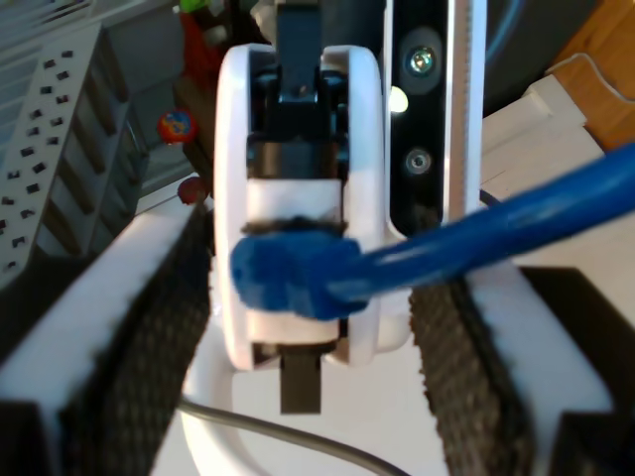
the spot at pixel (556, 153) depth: 2.1 m
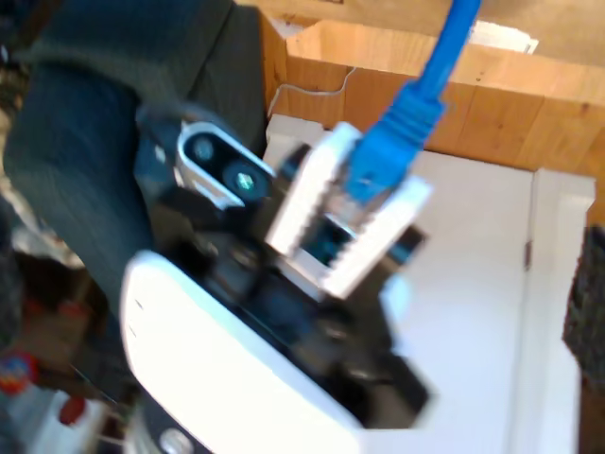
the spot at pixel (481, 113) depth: 2.0 m
